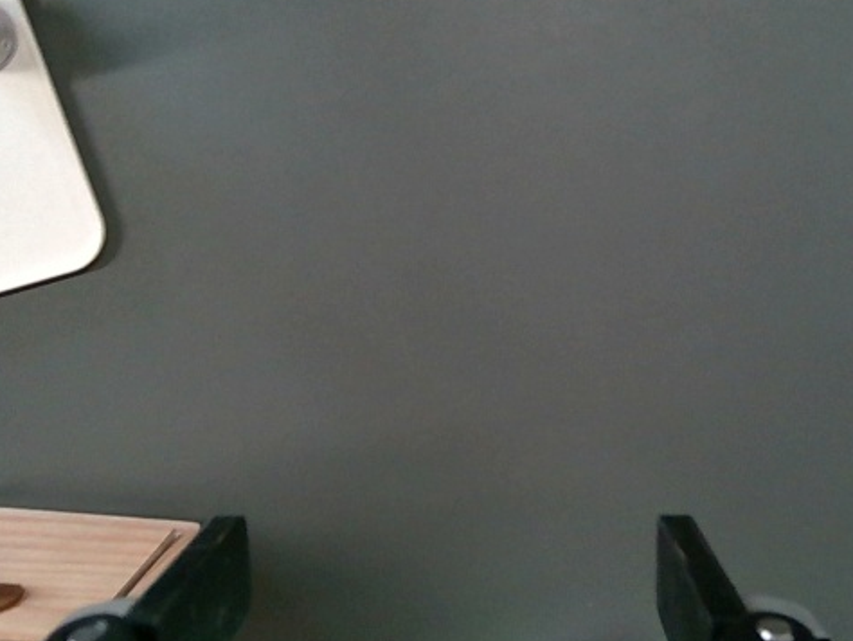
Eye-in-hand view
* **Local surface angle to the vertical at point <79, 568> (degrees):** 1
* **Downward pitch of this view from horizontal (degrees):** 79
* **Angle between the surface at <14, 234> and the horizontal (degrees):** 0
